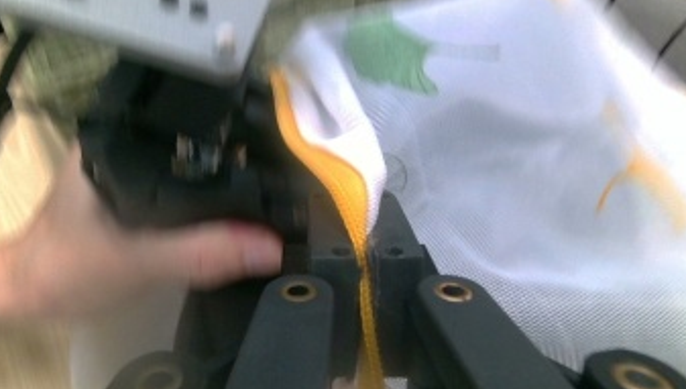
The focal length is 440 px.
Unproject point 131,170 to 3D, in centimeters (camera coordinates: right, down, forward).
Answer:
(-6.8, -0.8, 13.6)

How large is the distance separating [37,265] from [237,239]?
0.082 meters

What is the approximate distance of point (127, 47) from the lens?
0.096 metres

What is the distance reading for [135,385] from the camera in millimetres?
52

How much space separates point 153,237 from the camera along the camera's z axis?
15.3cm

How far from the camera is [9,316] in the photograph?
16.9 centimetres

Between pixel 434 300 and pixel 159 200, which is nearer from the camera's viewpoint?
pixel 434 300

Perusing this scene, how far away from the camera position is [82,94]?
255 mm

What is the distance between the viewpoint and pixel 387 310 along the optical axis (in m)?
0.081

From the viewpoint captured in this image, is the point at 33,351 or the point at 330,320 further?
the point at 33,351

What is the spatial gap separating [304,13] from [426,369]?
0.293 metres

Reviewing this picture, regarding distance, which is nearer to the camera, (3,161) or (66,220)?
(66,220)

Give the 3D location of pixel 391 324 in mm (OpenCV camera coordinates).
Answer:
(9, 24, 81)

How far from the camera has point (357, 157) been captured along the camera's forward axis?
107 millimetres

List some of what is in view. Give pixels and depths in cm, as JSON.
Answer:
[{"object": "orange hem", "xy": [336, 178], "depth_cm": 9.7}]

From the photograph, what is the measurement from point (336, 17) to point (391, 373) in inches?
12.09

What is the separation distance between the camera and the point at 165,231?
0.496 feet

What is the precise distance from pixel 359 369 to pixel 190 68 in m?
0.076
